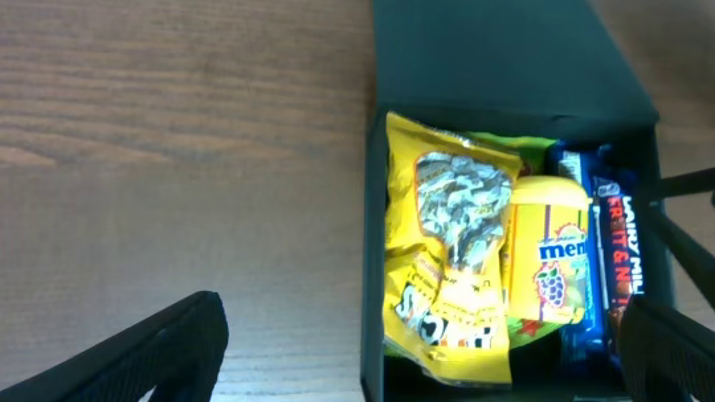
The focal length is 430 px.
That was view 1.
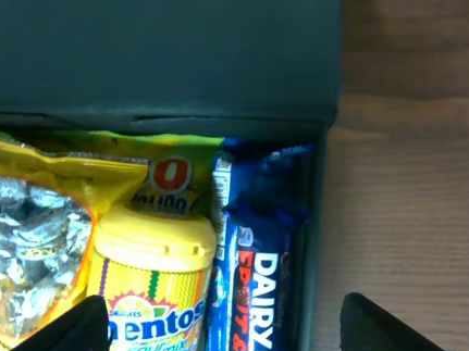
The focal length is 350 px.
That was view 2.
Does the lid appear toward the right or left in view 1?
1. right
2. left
1
